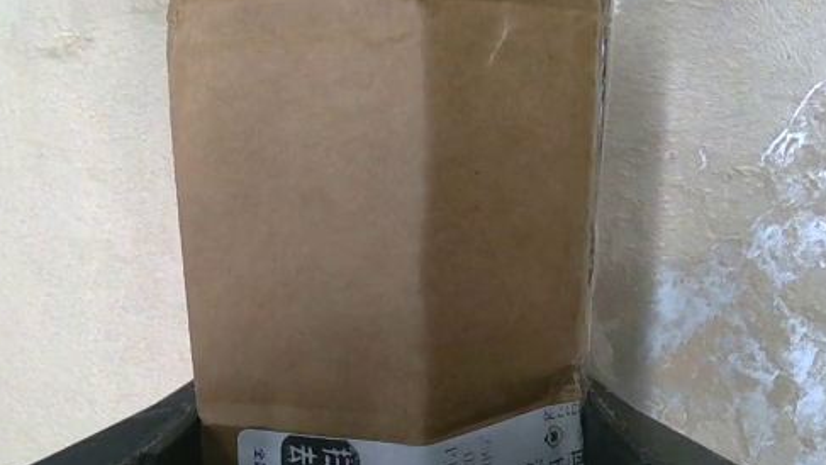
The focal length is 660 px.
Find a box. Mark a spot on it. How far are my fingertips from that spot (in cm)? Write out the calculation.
Where the fingertips would meet: at (408, 371), depth ≈ 14.8 cm
Box: at (387, 78), depth ≈ 9.1 cm
Ahead = object depth - fingertip depth = 9.1 - 14.8 = -5.7 cm
Right of the fingertips ≈ 0.0 cm
Down from the fingertips ≈ -4.9 cm
Straight-line distance = √(ahead² + right² + down²) = √((-5.7)² + 0.0² + (-4.9)²) = 7.5 cm
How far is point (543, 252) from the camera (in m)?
0.102
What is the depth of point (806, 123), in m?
0.154
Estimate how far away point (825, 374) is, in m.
0.159
